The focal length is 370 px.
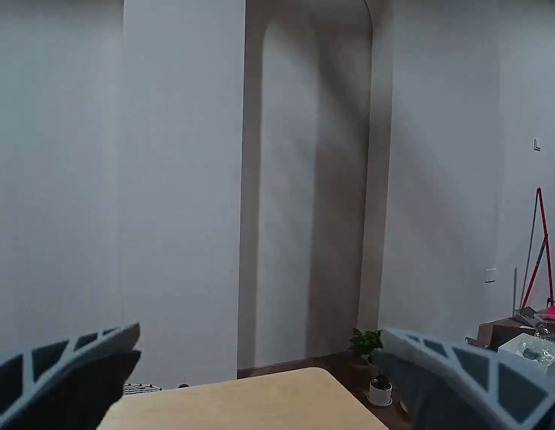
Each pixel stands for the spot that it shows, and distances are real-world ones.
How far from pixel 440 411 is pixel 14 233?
1.75m

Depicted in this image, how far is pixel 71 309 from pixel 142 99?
96.4 cm

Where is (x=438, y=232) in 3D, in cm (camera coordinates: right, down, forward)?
(92.5, 9.8, 207.5)

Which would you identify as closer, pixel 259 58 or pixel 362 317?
pixel 259 58

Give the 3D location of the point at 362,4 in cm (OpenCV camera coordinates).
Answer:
(47.5, -116.8, 196.4)

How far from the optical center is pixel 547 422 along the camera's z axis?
0.06 metres

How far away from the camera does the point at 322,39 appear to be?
1.89 m

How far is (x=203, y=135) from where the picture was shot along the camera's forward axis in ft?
4.92

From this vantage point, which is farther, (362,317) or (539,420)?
(362,317)

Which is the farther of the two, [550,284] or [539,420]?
[550,284]

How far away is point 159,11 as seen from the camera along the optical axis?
1378mm

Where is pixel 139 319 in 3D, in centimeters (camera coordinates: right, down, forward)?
(-57.5, 43.8, 147.1)

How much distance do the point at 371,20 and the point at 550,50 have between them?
1938mm

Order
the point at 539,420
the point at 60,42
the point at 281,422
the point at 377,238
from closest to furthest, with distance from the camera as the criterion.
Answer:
the point at 539,420, the point at 281,422, the point at 60,42, the point at 377,238

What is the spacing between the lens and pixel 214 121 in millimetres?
1511

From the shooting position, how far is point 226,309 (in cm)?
161.7

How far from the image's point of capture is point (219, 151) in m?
1.53

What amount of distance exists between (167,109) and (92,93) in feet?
1.20

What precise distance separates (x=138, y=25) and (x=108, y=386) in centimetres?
156.7

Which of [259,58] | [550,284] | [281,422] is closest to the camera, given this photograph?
[281,422]

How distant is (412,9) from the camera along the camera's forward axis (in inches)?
73.66

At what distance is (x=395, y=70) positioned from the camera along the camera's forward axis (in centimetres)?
185.5

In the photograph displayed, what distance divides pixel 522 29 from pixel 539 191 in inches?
50.15
